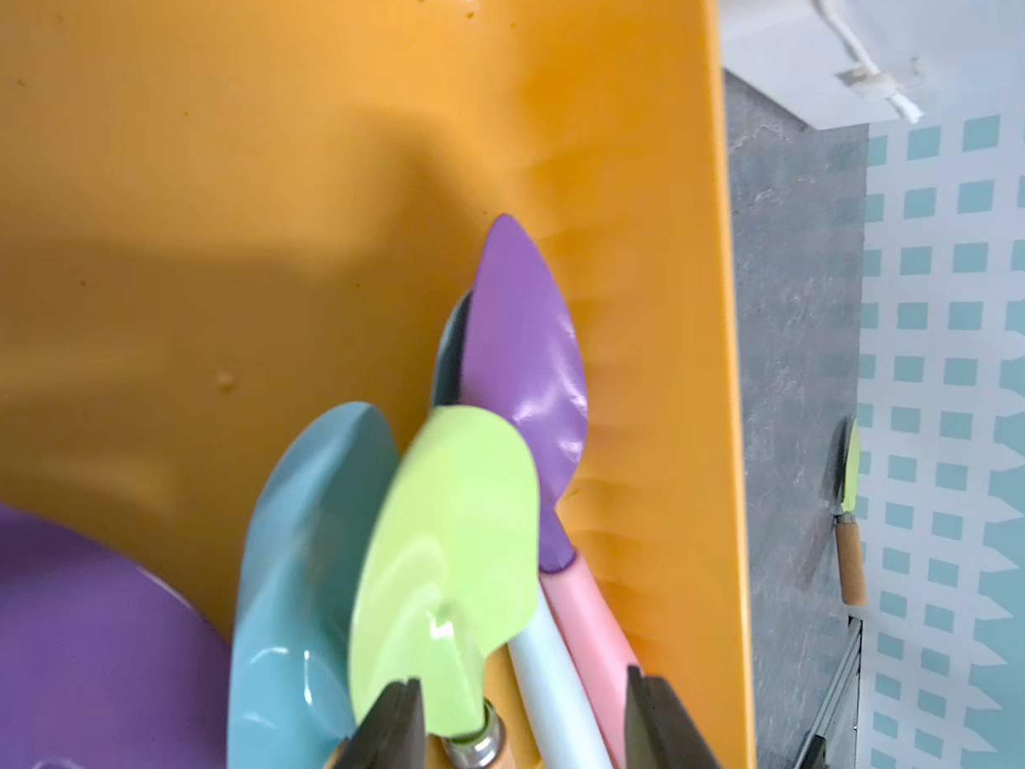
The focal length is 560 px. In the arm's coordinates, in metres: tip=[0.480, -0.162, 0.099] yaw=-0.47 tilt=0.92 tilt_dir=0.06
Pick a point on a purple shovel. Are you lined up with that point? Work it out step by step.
Purple shovel: pixel (522, 376)
Spot straight below the gripper: (382, 644)
Offset right in the image ~ 0.051 m
Offset up in the image ~ 0.054 m
Image right, in the arm's axes = (cos(yaw), sin(yaw)) = (cos(-0.47), sin(-0.47)) = (0.892, -0.453)
Image up, in the arm's axes = (-sin(yaw), cos(yaw)) = (0.453, 0.892)
Move = offset right * image right + offset up * image up = 0.051 * (0.892, -0.453) + 0.054 * (0.453, 0.892) = (0.070, 0.025) m
New position = tip + move = (0.480, -0.162) + (0.070, 0.025) = (0.550, -0.137) m
Length of the move = sqrt(0.070**2 + 0.025**2) = 0.074 m
Lined up (within 0.02 m)? 0.074 >= 0.02, so no
